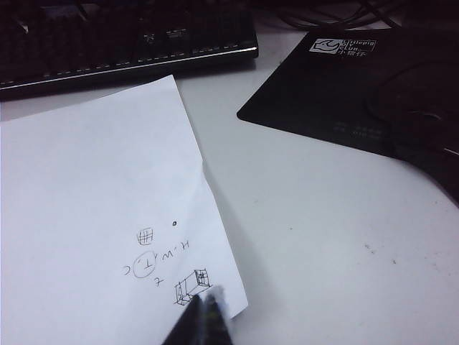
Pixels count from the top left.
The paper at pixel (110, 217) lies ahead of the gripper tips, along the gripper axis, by 13 cm.
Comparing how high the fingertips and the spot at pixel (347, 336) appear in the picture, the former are higher.
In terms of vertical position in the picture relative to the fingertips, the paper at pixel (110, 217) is further up.
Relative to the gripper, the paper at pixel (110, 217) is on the left.
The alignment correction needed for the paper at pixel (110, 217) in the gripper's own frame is 9 cm to the left and 8 cm down.
